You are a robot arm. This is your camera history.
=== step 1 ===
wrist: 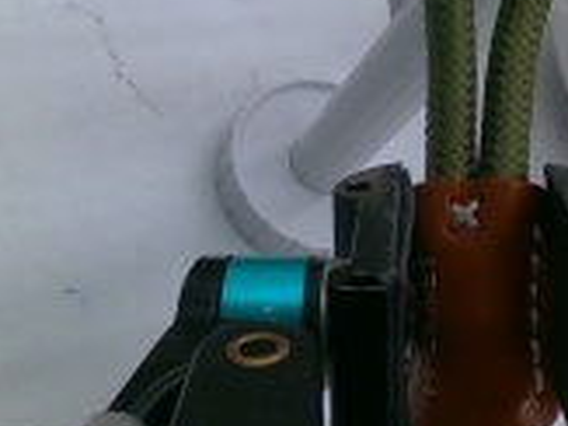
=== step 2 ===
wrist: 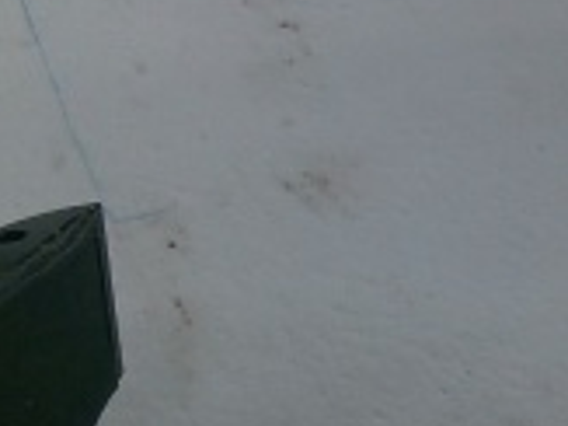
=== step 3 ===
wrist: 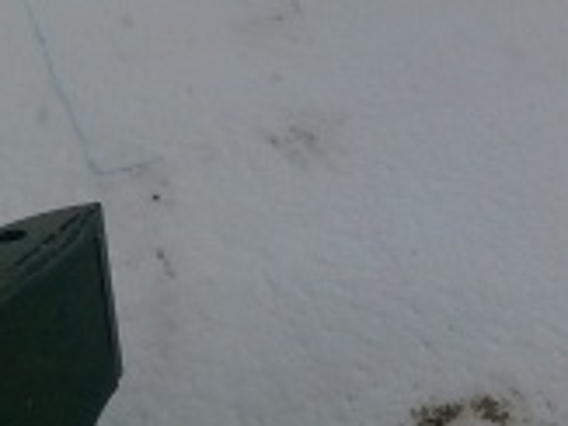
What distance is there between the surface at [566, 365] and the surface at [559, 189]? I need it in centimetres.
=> 4.4 cm.
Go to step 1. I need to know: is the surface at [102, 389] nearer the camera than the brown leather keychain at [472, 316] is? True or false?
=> False.
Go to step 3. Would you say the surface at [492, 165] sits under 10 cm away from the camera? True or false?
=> False.
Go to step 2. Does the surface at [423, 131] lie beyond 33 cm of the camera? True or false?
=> False.
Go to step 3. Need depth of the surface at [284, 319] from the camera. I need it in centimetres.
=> 14.4 cm.
